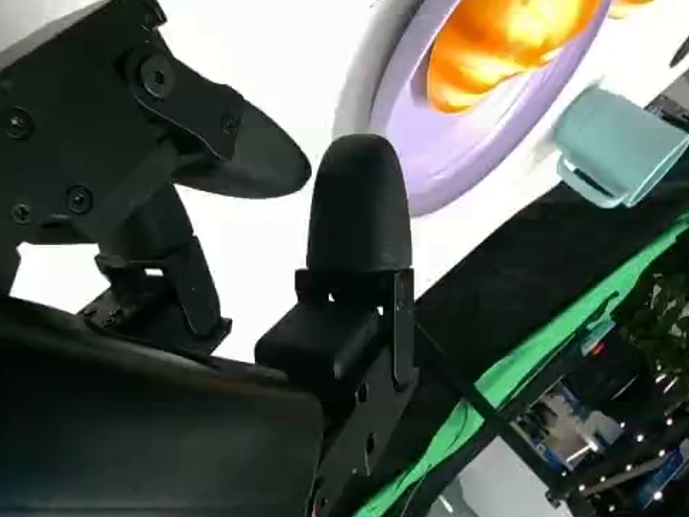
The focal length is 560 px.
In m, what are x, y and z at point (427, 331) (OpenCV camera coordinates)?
(0.135, 0.119, 0.909)

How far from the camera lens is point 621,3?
373mm

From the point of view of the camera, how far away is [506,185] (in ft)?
1.761

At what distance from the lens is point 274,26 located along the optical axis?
208 millimetres

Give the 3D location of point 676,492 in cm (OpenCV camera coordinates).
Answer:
(265.6, 187.2, 441.9)

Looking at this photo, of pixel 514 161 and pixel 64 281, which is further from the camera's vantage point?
pixel 514 161

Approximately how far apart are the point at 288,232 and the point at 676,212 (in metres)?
0.899

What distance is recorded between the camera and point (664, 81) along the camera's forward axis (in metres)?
0.694

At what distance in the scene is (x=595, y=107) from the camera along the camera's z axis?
498 millimetres

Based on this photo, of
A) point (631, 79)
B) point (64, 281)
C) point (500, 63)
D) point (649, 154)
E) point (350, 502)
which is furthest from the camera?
point (350, 502)

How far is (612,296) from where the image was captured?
1140 mm

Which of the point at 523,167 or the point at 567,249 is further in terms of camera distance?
the point at 567,249

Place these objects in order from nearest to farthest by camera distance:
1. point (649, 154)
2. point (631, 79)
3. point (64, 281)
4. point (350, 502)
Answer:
point (64, 281) < point (649, 154) < point (631, 79) < point (350, 502)

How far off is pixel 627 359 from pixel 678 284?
1.230 m

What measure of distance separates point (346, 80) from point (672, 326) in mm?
4117

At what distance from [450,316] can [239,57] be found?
759mm

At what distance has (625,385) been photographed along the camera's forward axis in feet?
9.375

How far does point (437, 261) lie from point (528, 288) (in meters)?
0.435

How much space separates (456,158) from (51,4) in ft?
0.932

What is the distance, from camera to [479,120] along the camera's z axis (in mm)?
377

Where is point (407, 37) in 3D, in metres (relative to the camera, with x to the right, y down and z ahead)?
(0.028, -0.097, 0.246)

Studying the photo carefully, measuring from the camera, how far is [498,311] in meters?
0.911

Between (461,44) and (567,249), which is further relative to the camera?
(567,249)
